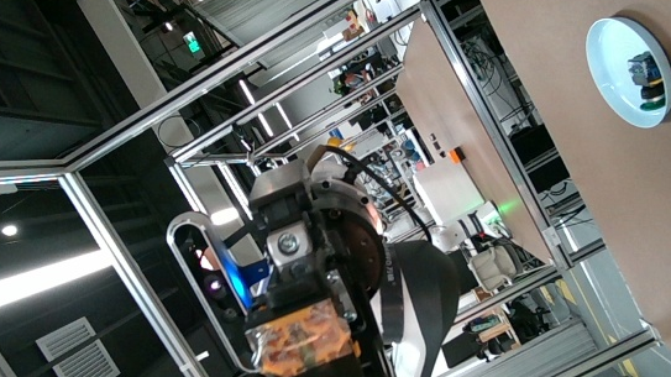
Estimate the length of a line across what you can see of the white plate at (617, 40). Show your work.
Physical size ~ 17.8 cm
Opposite edges: (605, 19), (658, 124)
Size in the image = sqrt((658 - 605)**2 + (124 - 19)**2) = 118 px
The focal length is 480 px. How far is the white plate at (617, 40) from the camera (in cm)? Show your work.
Depth = focal length * physical size / size in the image = 480 * 17.8 / 118 = 72.4 cm
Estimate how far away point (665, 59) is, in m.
0.644
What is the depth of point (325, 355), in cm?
17.6
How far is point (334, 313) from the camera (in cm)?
17.7
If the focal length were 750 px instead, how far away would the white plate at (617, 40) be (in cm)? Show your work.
Depth = focal length * physical size / size in the image = 750 * 17.8 / 118 = 113.1 cm
